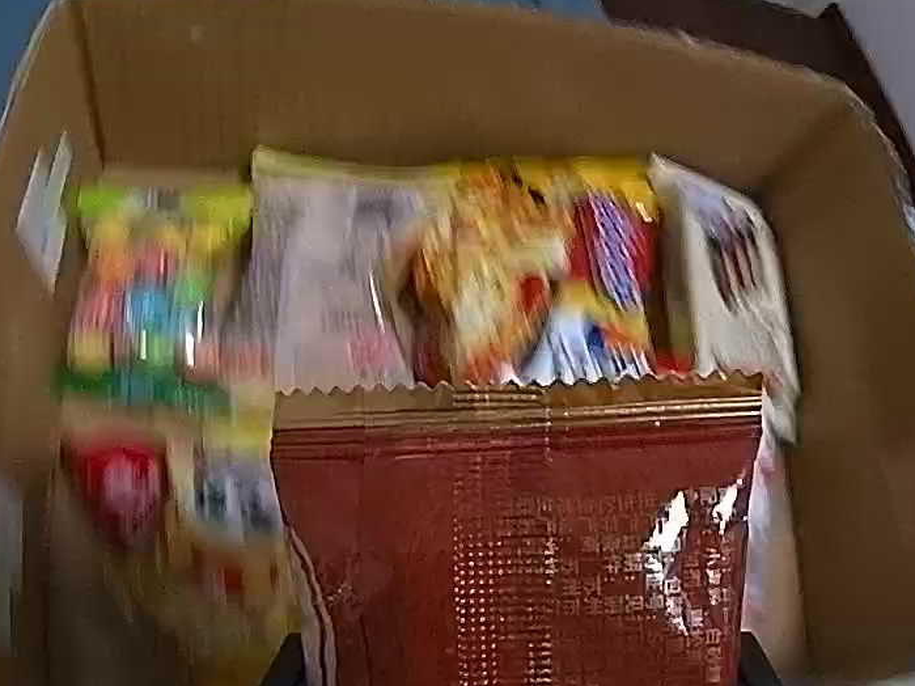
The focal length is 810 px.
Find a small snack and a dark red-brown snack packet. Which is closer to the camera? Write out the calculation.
Small snack: at (724, 288), depth ≈ 32.9 cm
Dark red-brown snack packet: at (521, 566), depth ≈ 9.9 cm
Depths: 9.9 < 32.9
Closer to the camera: dark red-brown snack packet
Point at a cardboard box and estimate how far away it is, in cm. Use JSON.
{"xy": [135, 75], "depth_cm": 25.6}
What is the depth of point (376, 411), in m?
0.101
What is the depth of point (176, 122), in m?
0.285
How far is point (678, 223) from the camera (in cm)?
33.1
